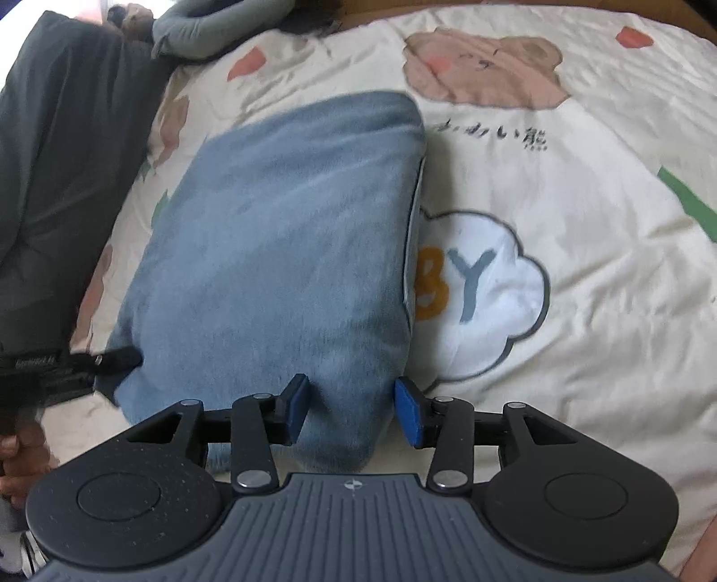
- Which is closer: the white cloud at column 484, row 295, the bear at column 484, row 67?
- the white cloud
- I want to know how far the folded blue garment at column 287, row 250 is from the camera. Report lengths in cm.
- 17.6 centimeters
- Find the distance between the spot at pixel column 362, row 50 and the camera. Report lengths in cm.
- 34.6 centimeters
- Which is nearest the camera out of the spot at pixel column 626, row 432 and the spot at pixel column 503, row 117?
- the spot at pixel column 626, row 432
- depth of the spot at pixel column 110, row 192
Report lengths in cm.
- 45.8 centimeters
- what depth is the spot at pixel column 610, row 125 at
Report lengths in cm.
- 18.1 centimeters
